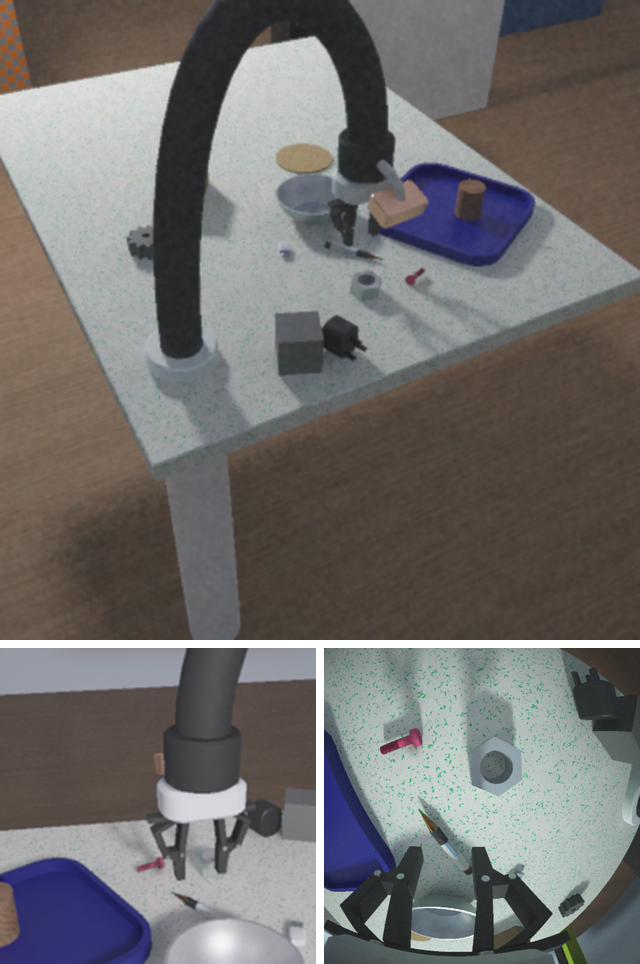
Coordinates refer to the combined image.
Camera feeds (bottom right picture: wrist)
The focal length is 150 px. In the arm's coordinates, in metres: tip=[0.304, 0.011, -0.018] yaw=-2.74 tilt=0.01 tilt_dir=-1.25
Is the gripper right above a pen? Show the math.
Pen: at (447, 845)
Going straight down, the gripper lands at: (449, 828)
Error right in the picture: about -0.002 m
Error up in the picture: about -0.013 m
Picture right, in the arm's axes = (cos(yaw), sin(yaw)) = (cos(-2.74), sin(-2.74)) = (-0.920, -0.391)
Picture up, in the arm's axes = (-sin(yaw), cos(yaw)) = (0.391, -0.920)
Move = error right * picture right + error up * picture up = -0.002 * (-0.920, -0.391) + (-0.013) * (0.391, -0.920) = (-0.003, 0.013) m
Goal = tip + move = (0.304, 0.011) + (-0.003, 0.013) = (0.301, 0.024) m
Distance to move = sqrt((-0.003)^2 + 0.013^2) = 0.013 m
Lined up (within 0.02 m)? 0.013 < 0.02, so yes
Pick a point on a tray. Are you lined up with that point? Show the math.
Tray: at (332, 827)
Going straight down, the gripper lands at: (449, 828)
Error right in the picture: about -0.149 m
Error up in the picture: about -0.005 m
Picture right, in the arm's axes = (cos(yaw), sin(yaw)) = (cos(-2.74), sin(-2.74)) = (-0.920, -0.391)
Picture up, in the arm's axes = (-sin(yaw), cos(yaw)) = (0.391, -0.920)
Move = error right * picture right + error up * picture up = -0.149 * (-0.920, -0.391) + (-0.005) * (0.391, -0.920) = (0.135, 0.063) m
Goal = tip + move = (0.304, 0.011) + (0.135, 0.063) = (0.439, 0.074) m
Distance to move = sqrt(0.135^2 + 0.063^2) = 0.149 m
Lined up (within 0.02 m)? 0.149 >= 0.02, so no
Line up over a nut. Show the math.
Nut: at (508, 773)
Going straight down, the gripper lands at: (449, 828)
Error right in the picture: about 0.048 m
Error up in the picture: about 0.055 m
Picture right, in the arm's axes = (cos(yaw), sin(yaw)) = (cos(-2.74), sin(-2.74)) = (-0.920, -0.391)
Picture up, in the arm's axes = (-sin(yaw), cos(yaw)) = (0.391, -0.920)
Move = error right * picture right + error up * picture up = 0.048 * (-0.920, -0.391) + 0.055 * (0.391, -0.920) = (-0.023, -0.069) m
Goal = tip + move = (0.304, 0.011) + (-0.023, -0.069) = (0.281, -0.058) m
Distance to move = sqrt((-0.023)^2 + (-0.069)^2) = 0.073 m
Lined up before the move (within 0.02 m)? 0.073 >= 0.02, so no
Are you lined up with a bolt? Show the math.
Bolt: at (403, 742)
Going straight down, the gripper lands at: (449, 828)
Error right in the picture: about -0.033 m
Error up in the picture: about 0.080 m
Picture right, in the arm's axes = (cos(yaw), sin(yaw)) = (cos(-2.74), sin(-2.74)) = (-0.920, -0.391)
Picture up, in the arm's axes = (-sin(yaw), cos(yaw)) = (0.391, -0.920)
Move = error right * picture right + error up * picture up = -0.033 * (-0.920, -0.391) + 0.080 * (0.391, -0.920) = (0.062, -0.061) m
Goal = tip + move = (0.304, 0.011) + (0.062, -0.061) = (0.366, -0.050) m
Distance to move = sqrt(0.062^2 + (-0.061)^2) = 0.087 m
Lined up (within 0.02 m)? 0.087 >= 0.02, so no
